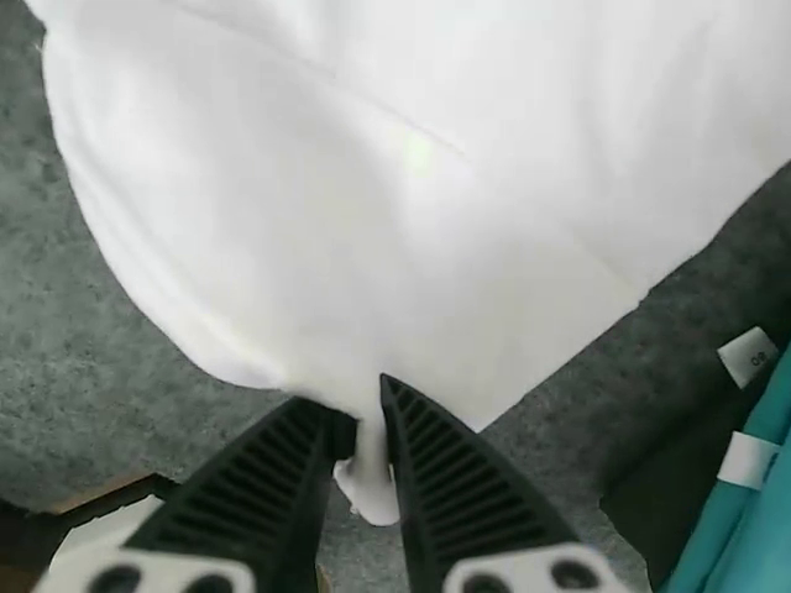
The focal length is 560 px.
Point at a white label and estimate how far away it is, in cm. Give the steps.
Position in the image: (748, 470)
Endpoints: (739, 485), (757, 438)
Span in pixels = sqrt((757 - 739)^2 + (485 - 438)^2) = 50 px
Real span ≈ 1.4 cm
Distance from the camera = focal length * real span / span in pixels = 560 * 1.4 / 50 = 15.7 cm
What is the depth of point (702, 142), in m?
0.137
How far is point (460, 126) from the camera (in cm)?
13.5
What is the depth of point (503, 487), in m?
0.093
